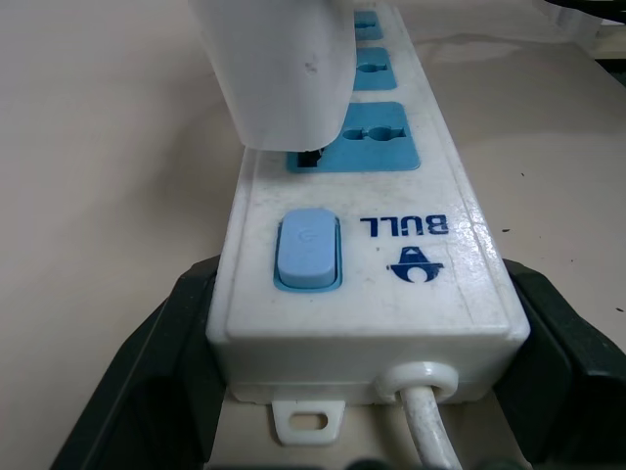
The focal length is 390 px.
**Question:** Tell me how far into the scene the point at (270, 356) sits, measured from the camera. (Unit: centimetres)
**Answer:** Approximately 7.0 centimetres

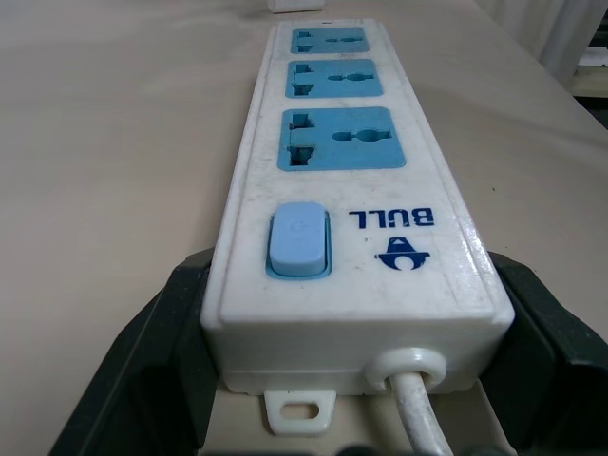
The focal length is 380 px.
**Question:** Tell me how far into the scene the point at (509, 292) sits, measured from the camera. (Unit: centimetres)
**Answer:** Approximately 7.2 centimetres

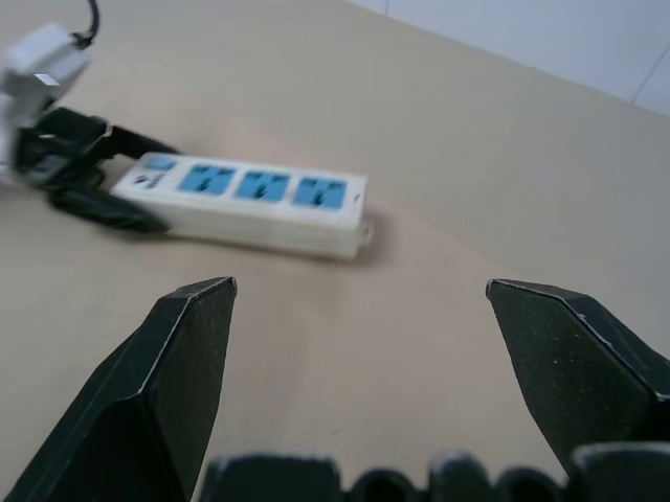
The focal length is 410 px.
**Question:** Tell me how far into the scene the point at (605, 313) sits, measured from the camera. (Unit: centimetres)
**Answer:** Approximately 7.1 centimetres

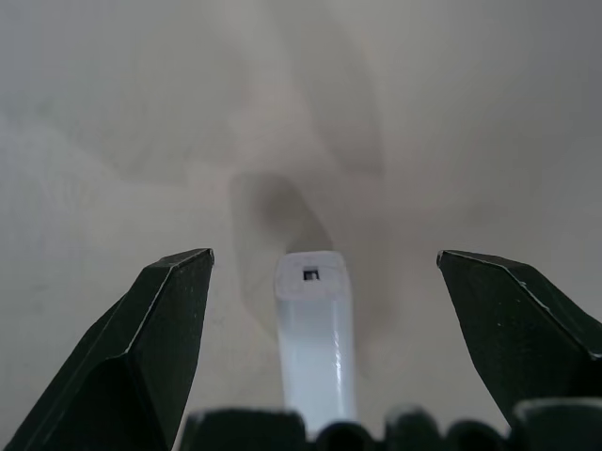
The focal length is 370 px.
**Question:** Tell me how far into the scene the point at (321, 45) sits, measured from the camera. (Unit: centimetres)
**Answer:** Approximately 11.9 centimetres

